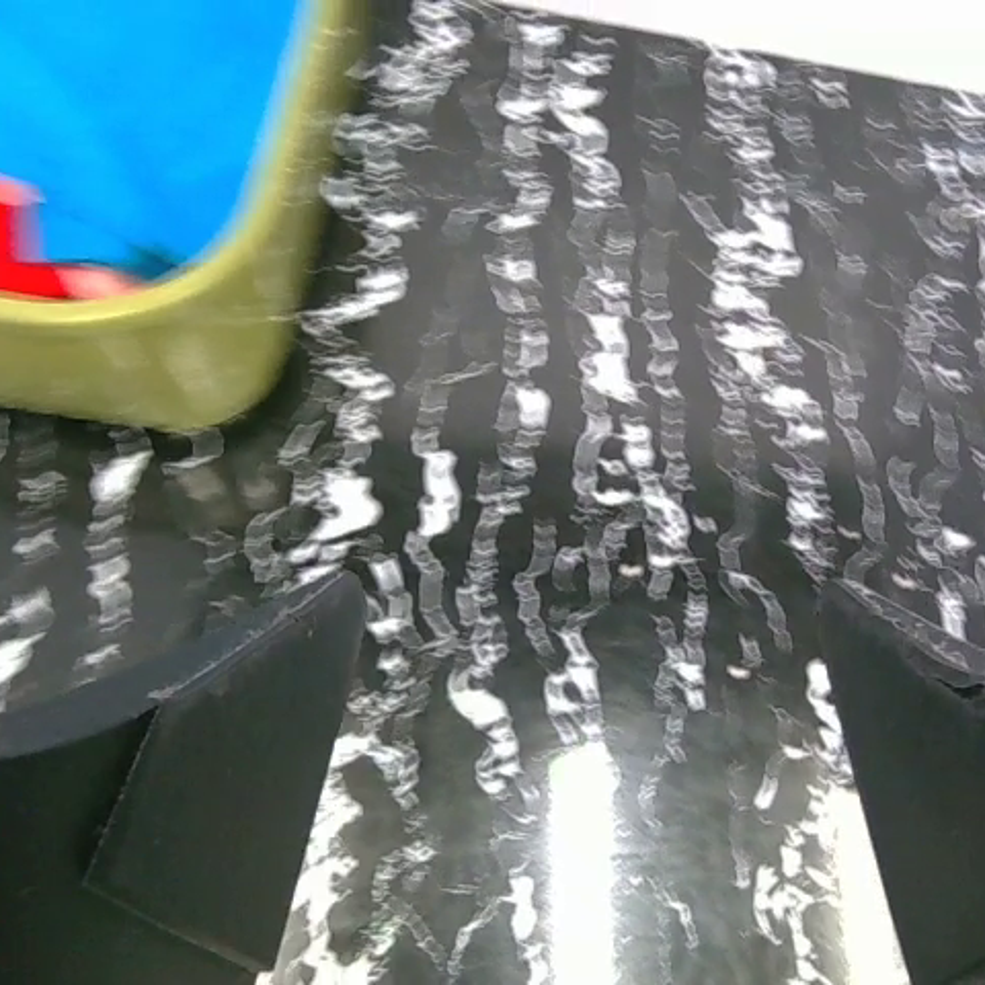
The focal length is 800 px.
[request] By how much should the gripper move forward to bring its tips level with the blue cloth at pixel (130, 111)? Answer in inches.
[reply] ~11.9 inches
[request] You're trying to reach the blue cloth. Move left or right?
[reply] left
